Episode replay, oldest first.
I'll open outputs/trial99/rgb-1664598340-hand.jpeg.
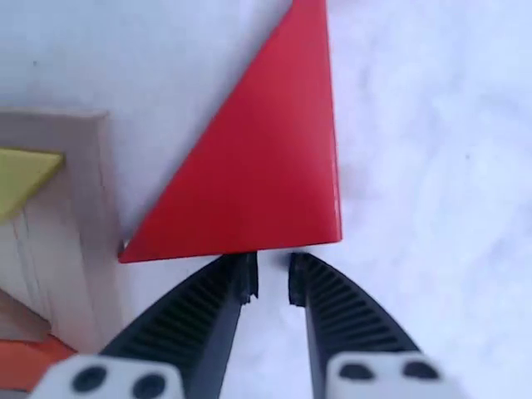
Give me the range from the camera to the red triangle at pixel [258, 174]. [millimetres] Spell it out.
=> one hundred fifteen millimetres
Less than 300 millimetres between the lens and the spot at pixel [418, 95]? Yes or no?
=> yes
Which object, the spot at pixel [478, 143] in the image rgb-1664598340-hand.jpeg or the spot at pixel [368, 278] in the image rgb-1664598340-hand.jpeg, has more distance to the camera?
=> the spot at pixel [368, 278] in the image rgb-1664598340-hand.jpeg
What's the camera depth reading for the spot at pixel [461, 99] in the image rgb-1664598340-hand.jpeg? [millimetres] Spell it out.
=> one hundred eight millimetres
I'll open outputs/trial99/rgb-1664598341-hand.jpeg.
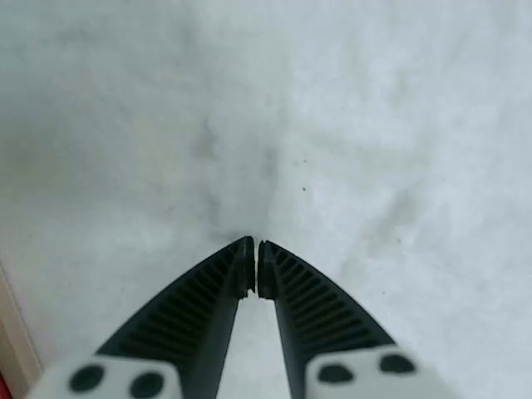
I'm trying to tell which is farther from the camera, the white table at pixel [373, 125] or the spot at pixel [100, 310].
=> the spot at pixel [100, 310]
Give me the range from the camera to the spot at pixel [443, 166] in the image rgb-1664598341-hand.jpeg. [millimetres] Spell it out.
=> one hundred sixteen millimetres
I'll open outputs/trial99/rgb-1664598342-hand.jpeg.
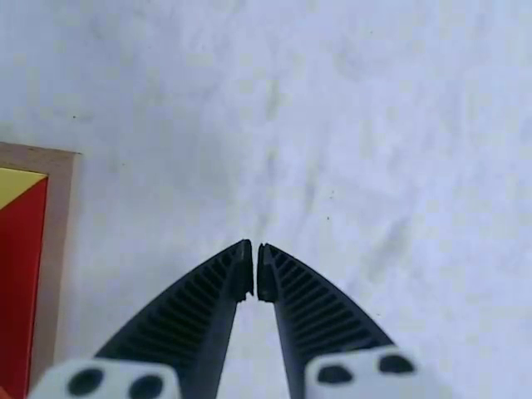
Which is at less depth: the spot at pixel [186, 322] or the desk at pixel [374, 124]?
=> the spot at pixel [186, 322]
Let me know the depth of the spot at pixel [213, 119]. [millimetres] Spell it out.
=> one hundred sixty-four millimetres
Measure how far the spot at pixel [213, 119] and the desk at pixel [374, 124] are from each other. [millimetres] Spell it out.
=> seventy-two millimetres
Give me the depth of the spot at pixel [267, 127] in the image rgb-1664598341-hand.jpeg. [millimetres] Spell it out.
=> one hundred thirteen millimetres
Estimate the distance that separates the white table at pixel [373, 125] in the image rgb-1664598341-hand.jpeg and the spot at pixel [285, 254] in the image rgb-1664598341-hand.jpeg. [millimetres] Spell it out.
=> forty-eight millimetres
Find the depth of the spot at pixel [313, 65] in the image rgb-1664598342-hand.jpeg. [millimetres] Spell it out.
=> one hundred sixty-six millimetres
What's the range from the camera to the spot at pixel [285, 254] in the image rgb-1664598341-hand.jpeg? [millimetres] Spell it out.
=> one hundred nineteen millimetres
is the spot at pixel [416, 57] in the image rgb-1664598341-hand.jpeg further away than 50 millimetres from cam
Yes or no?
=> yes
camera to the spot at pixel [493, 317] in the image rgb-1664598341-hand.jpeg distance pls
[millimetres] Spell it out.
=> one hundred thirty-eight millimetres
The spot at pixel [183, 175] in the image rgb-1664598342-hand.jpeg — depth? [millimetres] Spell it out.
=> one hundred sixty-four millimetres
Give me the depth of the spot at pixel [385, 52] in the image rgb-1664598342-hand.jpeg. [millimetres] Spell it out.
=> one hundred sixty-eight millimetres
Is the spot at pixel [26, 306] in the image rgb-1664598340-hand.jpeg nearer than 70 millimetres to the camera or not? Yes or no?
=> no
